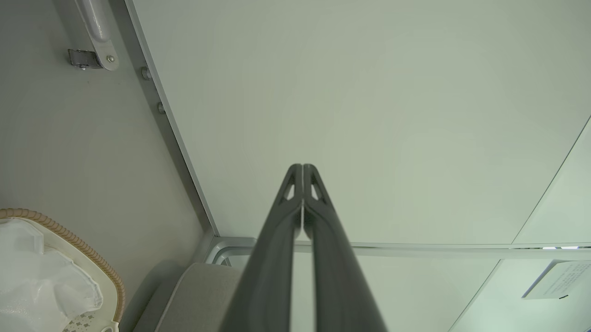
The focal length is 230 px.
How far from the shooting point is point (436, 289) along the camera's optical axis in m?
0.994

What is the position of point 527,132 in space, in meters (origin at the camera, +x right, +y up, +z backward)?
(0.588, 0.064, -0.549)

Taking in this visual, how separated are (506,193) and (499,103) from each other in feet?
1.058

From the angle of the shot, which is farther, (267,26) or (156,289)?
(156,289)

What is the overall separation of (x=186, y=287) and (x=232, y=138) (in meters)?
0.433

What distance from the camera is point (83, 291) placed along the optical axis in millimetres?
367

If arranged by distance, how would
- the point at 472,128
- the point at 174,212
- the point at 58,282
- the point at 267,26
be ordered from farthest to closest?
1. the point at 174,212
2. the point at 472,128
3. the point at 267,26
4. the point at 58,282

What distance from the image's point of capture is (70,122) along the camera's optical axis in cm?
43.6

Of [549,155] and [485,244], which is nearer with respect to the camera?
[549,155]

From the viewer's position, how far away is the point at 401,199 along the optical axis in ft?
2.381

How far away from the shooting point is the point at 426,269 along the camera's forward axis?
0.918 metres

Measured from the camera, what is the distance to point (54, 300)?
1.157ft

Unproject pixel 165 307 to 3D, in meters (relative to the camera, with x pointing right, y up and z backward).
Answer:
(-0.341, -0.389, -0.559)

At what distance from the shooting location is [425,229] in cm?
79.4

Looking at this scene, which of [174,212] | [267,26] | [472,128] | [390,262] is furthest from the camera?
[390,262]

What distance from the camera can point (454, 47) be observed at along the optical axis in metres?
0.472

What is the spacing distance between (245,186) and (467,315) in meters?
1.290

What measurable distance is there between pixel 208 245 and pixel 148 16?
2.826 ft

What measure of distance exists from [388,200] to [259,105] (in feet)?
1.664

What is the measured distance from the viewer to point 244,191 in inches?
30.33

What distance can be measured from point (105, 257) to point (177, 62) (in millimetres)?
503

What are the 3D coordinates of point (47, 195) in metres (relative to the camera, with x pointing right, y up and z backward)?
(-0.468, -0.073, -0.393)

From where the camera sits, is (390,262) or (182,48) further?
(390,262)
